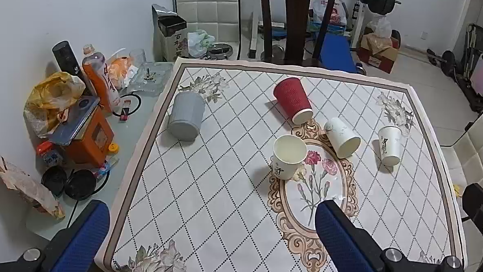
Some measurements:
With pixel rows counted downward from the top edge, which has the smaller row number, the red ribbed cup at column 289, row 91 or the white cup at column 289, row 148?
The red ribbed cup
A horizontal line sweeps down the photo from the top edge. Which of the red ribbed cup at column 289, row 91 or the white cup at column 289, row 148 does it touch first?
The red ribbed cup
